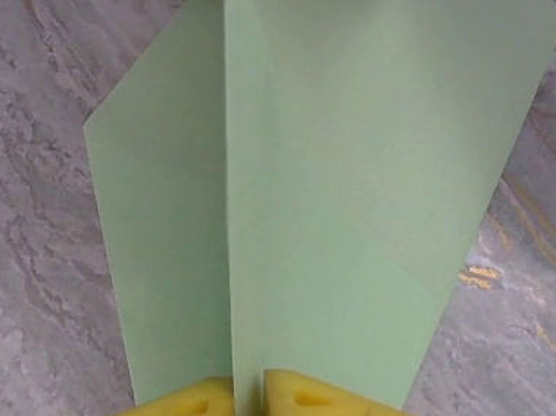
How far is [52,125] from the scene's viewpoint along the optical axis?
14.4cm

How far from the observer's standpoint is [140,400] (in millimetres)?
122

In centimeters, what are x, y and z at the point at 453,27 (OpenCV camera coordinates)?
(4.7, -4.9, 15.5)

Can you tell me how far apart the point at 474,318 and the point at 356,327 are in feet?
0.10

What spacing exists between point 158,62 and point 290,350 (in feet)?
0.28

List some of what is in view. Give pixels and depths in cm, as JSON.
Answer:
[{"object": "paper", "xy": [362, 125], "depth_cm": 13.8}]

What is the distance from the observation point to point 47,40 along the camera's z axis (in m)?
0.15

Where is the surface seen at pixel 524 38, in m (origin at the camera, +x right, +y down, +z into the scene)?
(0.071, -0.049, 0.167)

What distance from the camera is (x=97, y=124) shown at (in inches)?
5.71

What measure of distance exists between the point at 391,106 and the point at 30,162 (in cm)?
9.0

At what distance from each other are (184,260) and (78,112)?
1.92 inches

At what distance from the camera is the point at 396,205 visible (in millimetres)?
137

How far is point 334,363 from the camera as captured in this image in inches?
4.85

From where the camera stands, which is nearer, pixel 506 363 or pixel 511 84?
pixel 506 363

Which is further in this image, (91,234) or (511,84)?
(511,84)

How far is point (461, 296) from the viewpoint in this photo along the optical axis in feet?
0.45

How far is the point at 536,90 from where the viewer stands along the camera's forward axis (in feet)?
0.53
